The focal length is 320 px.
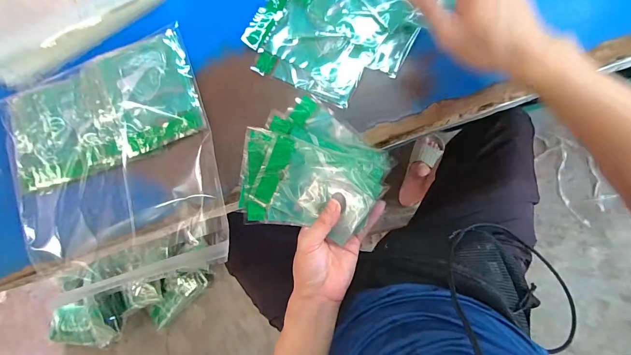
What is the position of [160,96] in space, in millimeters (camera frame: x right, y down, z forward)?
(-200, -103, 409)

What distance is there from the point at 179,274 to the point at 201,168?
848 millimetres

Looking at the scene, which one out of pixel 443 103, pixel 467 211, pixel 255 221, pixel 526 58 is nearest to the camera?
pixel 526 58

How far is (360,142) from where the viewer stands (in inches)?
14.58

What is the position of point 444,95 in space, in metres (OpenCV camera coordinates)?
(0.149, -0.094, 0.366)

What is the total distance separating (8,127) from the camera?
1.398ft

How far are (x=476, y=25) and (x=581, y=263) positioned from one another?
1096mm

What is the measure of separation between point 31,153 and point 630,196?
2.218 feet

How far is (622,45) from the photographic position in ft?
1.148

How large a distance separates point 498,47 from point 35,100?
1.810 ft

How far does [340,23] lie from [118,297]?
1186 millimetres

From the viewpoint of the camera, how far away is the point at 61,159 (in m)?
0.430

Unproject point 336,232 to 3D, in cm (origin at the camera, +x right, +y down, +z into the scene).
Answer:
(2.6, 6.8, 39.1)

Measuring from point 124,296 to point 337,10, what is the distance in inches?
46.46

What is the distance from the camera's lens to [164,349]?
1.186 m

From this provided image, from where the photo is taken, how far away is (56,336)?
1.213 meters

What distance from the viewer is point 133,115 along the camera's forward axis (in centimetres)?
40.5

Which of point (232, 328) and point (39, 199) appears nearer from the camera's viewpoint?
point (39, 199)

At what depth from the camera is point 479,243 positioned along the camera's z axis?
0.467 m

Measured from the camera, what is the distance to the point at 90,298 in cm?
107.4

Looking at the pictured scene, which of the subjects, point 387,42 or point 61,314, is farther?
point 61,314

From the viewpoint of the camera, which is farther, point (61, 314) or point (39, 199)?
point (61, 314)

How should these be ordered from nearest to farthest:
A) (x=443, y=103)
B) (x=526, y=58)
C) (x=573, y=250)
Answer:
(x=526, y=58)
(x=443, y=103)
(x=573, y=250)
